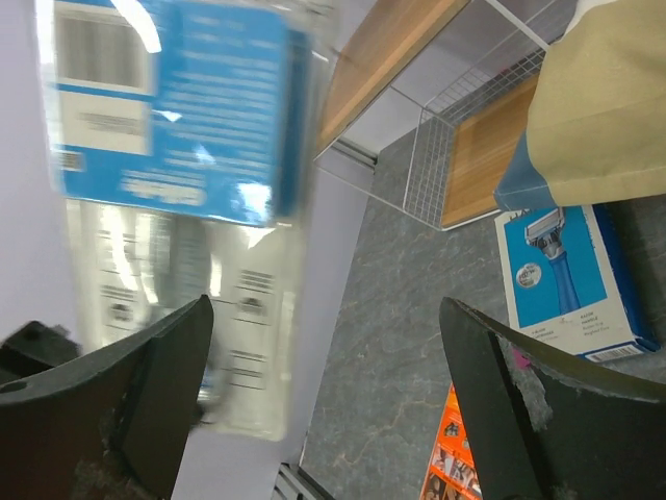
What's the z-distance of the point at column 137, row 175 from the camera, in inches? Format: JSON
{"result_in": 5.5}
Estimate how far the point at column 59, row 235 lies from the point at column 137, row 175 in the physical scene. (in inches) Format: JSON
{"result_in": 28.3}
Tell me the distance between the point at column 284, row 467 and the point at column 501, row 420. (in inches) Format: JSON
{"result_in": 33.1}
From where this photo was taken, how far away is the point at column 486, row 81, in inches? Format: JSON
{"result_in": 25.9}
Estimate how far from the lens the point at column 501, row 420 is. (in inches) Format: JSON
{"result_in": 3.9}
